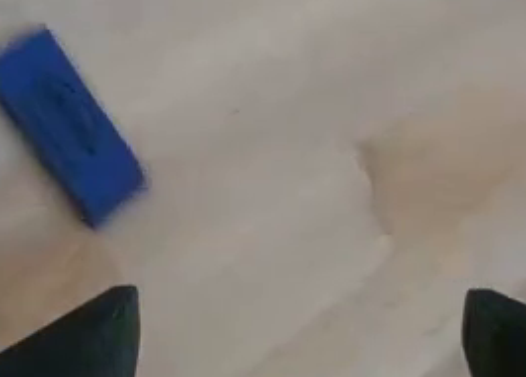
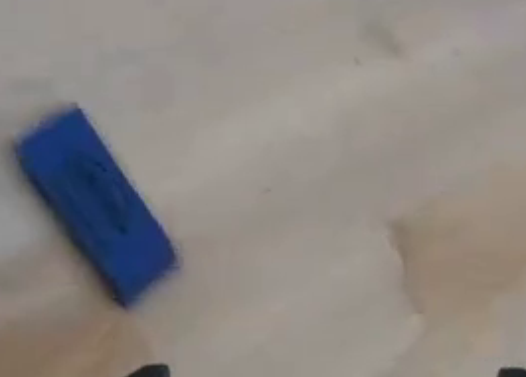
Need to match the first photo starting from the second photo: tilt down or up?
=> down
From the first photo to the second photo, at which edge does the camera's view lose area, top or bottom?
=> bottom
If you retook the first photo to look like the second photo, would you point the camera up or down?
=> up
